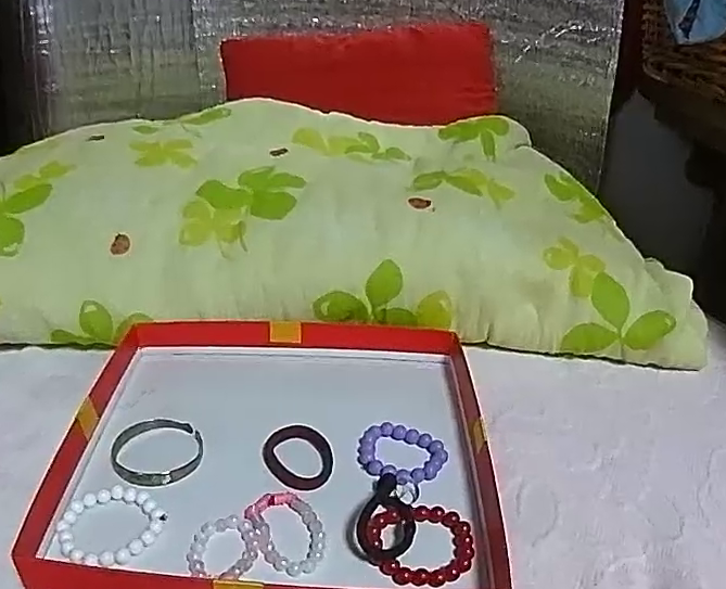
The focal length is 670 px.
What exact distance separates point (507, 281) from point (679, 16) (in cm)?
38.2

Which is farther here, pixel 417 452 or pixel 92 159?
pixel 92 159

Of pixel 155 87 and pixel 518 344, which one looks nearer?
pixel 518 344

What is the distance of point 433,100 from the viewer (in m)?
1.009

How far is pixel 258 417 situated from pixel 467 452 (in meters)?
0.150

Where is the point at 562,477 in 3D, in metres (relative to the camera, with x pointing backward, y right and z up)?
(-0.443, 0.143, -0.122)

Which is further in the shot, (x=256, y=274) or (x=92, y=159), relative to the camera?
(x=92, y=159)

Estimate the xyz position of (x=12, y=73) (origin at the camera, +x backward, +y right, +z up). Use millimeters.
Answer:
(-1046, -598, 439)

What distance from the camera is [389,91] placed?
3.298 ft

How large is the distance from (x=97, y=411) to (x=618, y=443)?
15.58 inches

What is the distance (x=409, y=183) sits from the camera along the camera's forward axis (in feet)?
2.087

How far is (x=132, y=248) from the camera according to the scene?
0.554 meters

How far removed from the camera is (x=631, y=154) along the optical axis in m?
1.087

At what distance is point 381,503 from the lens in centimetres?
39.2

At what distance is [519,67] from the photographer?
1041 mm

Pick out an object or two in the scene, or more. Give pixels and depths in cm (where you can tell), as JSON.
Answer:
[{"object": "dark red bead bracelet", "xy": [421, 543]}, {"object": "purple bead bracelet", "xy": [403, 451]}, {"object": "green flowered pillow", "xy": [251, 243], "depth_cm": 55.9}, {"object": "dark band", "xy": [296, 457]}, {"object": "red cushion", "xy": [359, 69], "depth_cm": 100.2}, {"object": "white bead bracelet", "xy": [110, 527]}]

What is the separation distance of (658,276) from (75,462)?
53.9cm

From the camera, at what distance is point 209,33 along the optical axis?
104.2 cm
